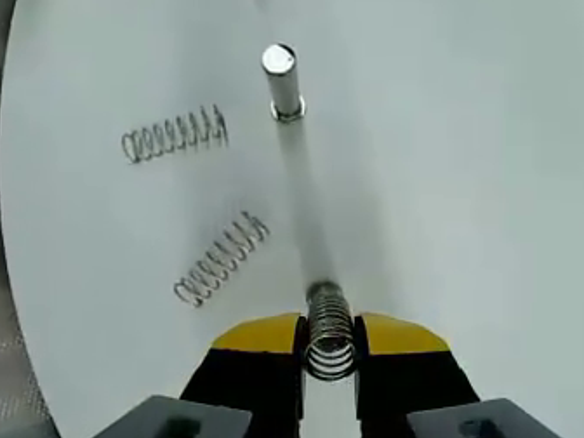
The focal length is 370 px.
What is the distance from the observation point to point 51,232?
0.17m

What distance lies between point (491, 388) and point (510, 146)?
0.427ft

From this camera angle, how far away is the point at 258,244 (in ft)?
0.55

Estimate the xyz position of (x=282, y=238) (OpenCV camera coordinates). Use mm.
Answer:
(-4, 9, 168)

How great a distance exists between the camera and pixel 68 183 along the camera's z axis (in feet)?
0.57

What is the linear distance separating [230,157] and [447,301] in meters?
0.12

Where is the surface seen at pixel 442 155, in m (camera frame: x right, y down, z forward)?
(0.072, -0.029, 0.165)

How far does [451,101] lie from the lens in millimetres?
165

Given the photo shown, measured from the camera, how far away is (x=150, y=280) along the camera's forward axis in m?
0.17

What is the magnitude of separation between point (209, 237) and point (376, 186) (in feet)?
0.27

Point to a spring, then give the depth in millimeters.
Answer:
[329, 331], 116 millimeters

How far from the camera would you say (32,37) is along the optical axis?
0.18 meters

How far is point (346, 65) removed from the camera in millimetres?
168

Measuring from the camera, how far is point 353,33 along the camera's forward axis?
0.551 feet

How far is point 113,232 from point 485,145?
0.634ft
